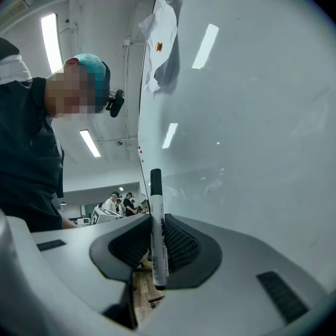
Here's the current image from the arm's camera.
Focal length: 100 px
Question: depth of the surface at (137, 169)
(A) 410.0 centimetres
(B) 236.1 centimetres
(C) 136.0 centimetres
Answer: (A) 410.0 centimetres

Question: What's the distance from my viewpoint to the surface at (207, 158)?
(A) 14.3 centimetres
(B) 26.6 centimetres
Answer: (A) 14.3 centimetres

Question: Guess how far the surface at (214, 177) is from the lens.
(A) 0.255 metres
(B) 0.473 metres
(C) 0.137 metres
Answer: (C) 0.137 metres

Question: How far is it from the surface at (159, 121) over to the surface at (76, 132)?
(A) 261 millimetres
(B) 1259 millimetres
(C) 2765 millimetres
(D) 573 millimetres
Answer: (C) 2765 millimetres

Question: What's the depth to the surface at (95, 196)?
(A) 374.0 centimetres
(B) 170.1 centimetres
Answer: (A) 374.0 centimetres

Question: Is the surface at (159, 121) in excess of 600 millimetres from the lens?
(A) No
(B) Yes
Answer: (A) No

